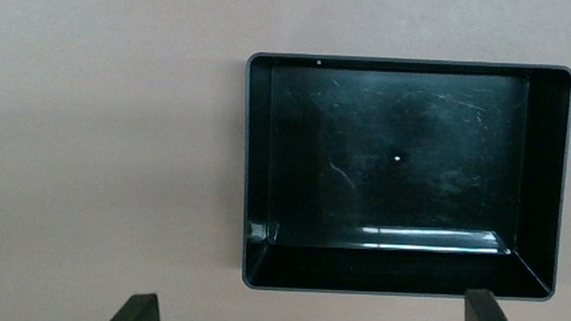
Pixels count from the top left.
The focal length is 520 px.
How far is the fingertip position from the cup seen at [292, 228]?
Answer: No cup visible
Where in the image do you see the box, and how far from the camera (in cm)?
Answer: [551, 177], 55.0 cm
